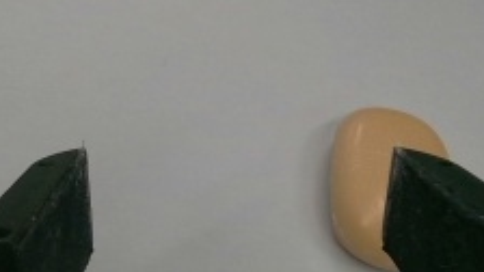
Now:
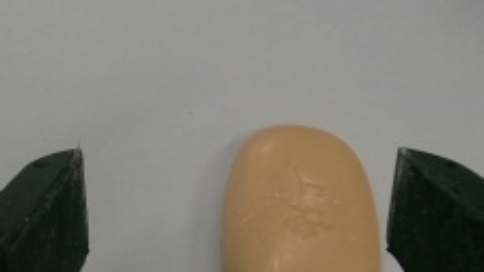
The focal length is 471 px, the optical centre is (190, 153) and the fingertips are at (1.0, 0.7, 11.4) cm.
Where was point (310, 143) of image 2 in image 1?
[398, 125]
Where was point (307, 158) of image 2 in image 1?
[395, 137]
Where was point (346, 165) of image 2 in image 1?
[430, 142]
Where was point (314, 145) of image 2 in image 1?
[401, 127]
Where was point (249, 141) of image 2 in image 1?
[347, 120]
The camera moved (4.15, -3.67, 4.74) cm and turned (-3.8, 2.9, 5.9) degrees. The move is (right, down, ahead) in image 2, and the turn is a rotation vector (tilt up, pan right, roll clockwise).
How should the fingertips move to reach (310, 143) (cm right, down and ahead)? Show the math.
Match in image 1: (398, 125)
Lens distortion: small
With the camera's turn undone = (398, 125) rotated by (3.8, -2.9, -5.9) degrees = (366, 75)
Disparity in y = 75 - 143 = -68 px
Pixels from centre = 75 - 153 = -78 px
Depth = (focal length * move down - pixels from centre * move ahead) / disparity = (471 * (-3.67) - (-78) * 4.74) / (-68) = (-1728.57 - (-369.72)) / (-68) = -1358.85 / (-68) = 20.0 cm
Right of the camera = (x - centre x) * depth / focal length = (310 - 190) * 20.0 / 471 = 5.1 cm
Down from the camera = (y - centre y) * depth / focal length = (143 - 153) * 20.0 / 471 = -0.4 cm
Offset = (right, down, depth) - fingertips = (5.1, -0.4, 20.0) - (1.0, 0.7, 11.4) = (4.1, -1.1, 8.6) cm
Would closing now pinch that exact spot? no
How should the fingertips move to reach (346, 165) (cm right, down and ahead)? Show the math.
Match in image 1: (430, 142)
Lens distortion: small
With the camera's turn undone = (430, 142) rotated by (3.8, -2.9, -5.9) degrees = (398, 88)
Disparity in y = 88 - 165 = -77 px
Pixels from centre = 88 - 153 = -65 px
Depth = (focal length * move down - pixels from centre * move ahead) / disparity = (471 * (-3.67) - (-65) * 4.74) / (-77) = (-1728.57 - (-308.1)) / (-77) = -1420.47 / (-77) = 18.4 cm
Right of the camera = (x - centre x) * depth / focal length = (346 - 190) * 18.4 / 471 = 6.1 cm
Down from the camera = (y - centre y) * depth / focal length = (165 - 153) * 18.4 / 471 = 0.5 cm
Offset = (right, down, depth) - fingertips = (6.1, 0.5, 18.4) - (1.0, 0.7, 11.4) = (5.1, -0.2, 7.0) cm
Would closing now pinch that exact spot? no
